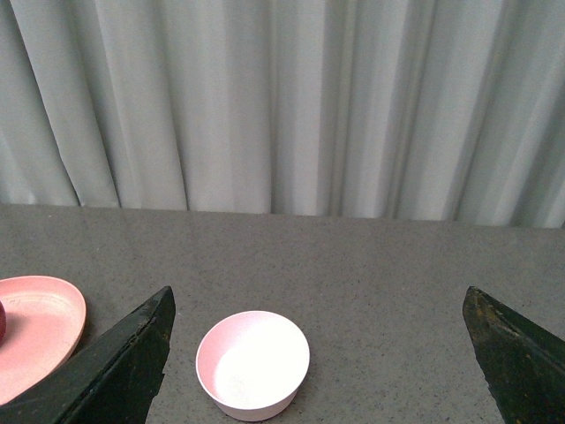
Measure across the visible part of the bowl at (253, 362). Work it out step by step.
True size ≈ 12.4 cm
Opposite edges: (215, 324), (292, 400)
Apparent size = sqrt((292 - 215)^2 + (400 - 324)^2) = 108 px
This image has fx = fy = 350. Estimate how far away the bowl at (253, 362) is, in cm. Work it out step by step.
Depth = focal length * true size / apparent size = 350 * 12.4 / 108 = 40.2 cm
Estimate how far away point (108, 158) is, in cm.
69.3
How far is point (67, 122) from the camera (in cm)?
61.7
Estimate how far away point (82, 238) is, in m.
0.641
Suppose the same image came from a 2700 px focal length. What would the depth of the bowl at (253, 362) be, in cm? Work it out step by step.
Depth = focal length * true size / apparent size = 2700 * 12.4 / 108 = 310.0 cm
